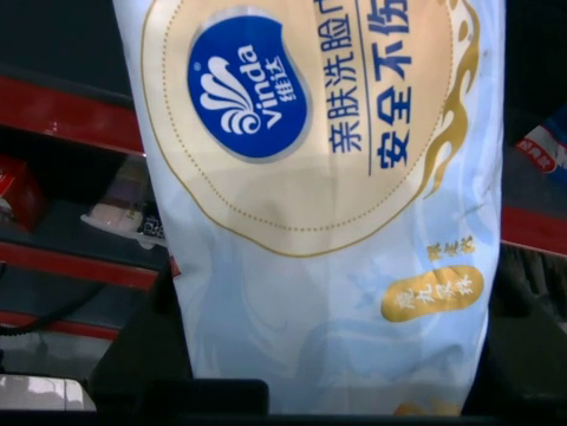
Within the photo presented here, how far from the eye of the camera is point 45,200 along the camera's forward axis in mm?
678

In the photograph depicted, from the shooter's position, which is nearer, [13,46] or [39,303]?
[13,46]

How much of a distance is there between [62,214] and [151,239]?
167 millimetres

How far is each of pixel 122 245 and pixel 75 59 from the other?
43.0 cm

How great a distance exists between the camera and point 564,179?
392 millimetres

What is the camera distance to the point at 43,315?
98.5 centimetres

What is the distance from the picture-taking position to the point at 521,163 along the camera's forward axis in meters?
0.40

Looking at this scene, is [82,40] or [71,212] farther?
[71,212]

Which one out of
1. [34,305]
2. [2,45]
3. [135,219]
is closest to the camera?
[2,45]

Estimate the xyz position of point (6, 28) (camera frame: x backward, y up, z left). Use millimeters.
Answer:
(-323, 152, 229)

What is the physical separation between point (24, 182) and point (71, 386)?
46.0 centimetres

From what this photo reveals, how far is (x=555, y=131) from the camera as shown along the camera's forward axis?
367 millimetres

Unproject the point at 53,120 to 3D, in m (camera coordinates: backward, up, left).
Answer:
(-0.319, 0.076, 0.188)

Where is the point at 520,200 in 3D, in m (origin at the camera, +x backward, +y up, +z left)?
(-0.382, 0.013, -0.240)

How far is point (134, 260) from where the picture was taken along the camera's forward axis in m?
0.69

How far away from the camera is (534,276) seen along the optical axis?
0.80 metres

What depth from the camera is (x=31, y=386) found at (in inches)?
31.68

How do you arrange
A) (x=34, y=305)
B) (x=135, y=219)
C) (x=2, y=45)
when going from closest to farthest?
1. (x=2, y=45)
2. (x=135, y=219)
3. (x=34, y=305)

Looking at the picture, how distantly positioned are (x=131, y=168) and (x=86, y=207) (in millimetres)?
107

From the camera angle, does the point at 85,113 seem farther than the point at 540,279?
No

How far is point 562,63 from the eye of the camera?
32.4cm

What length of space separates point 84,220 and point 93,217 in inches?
0.79

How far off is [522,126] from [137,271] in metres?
0.62
